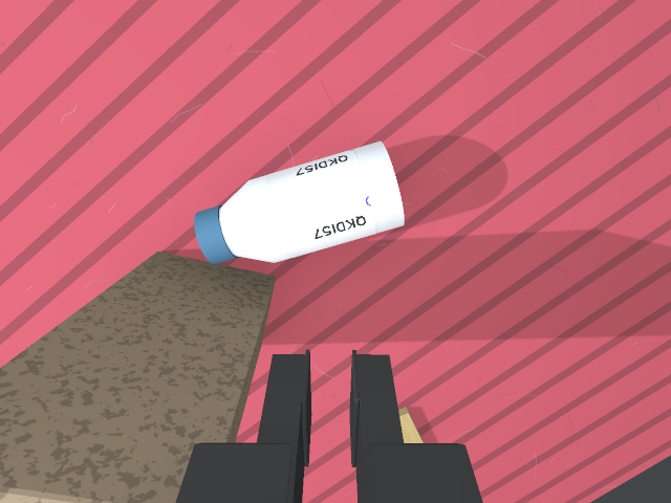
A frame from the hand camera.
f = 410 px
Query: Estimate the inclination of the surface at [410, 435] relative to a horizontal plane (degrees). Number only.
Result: 1
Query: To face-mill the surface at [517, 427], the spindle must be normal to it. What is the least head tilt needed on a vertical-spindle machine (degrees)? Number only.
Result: 0
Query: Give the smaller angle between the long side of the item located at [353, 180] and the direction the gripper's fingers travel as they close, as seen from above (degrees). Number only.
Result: 17
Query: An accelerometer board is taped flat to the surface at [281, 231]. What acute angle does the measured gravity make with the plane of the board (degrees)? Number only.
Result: 82
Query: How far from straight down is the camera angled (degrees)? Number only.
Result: 16
